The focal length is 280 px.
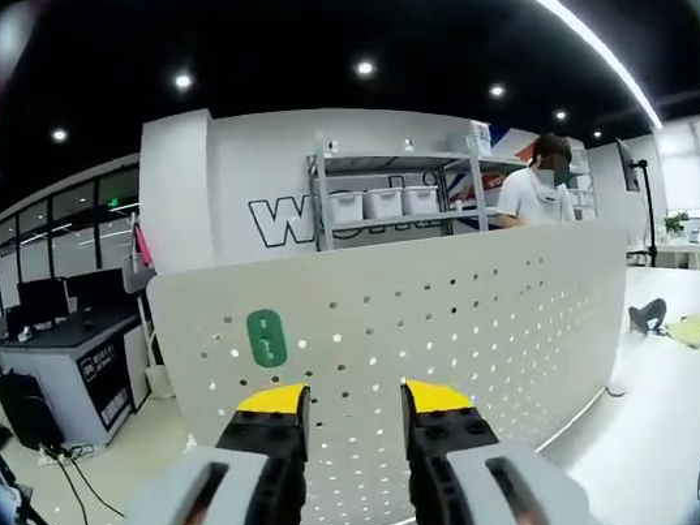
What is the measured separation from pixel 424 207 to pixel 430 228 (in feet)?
2.210

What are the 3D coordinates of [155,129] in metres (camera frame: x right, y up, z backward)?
(-1.854, 1.255, -1.910)

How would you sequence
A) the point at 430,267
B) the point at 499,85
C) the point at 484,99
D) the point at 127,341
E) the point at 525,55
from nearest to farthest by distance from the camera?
the point at 430,267 < the point at 127,341 < the point at 525,55 < the point at 499,85 < the point at 484,99

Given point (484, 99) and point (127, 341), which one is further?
point (484, 99)

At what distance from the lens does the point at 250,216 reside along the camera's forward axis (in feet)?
8.020

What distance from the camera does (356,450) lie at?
0.695 ft

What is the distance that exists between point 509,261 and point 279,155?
262.6cm

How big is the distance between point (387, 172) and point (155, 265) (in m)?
2.424

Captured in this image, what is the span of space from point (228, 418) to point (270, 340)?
0.083 metres

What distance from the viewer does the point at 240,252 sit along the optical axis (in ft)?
7.973

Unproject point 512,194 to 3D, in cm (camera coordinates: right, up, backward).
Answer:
(91.4, 37.6, -131.7)

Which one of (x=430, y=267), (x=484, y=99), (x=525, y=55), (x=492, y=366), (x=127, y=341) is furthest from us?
(x=484, y=99)

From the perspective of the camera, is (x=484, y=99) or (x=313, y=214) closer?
(x=313, y=214)

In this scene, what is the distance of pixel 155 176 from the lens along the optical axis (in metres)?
1.945

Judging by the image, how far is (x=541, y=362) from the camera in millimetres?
267

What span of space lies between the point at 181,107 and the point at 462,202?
3189 mm

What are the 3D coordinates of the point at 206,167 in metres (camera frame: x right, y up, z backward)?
(-1.262, 0.830, -2.083)

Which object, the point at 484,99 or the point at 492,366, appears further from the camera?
the point at 484,99

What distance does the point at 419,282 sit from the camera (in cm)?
21.4

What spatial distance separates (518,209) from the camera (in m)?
1.313

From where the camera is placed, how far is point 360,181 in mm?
2721

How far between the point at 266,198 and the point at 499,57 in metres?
2.915

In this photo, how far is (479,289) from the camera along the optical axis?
0.230 m
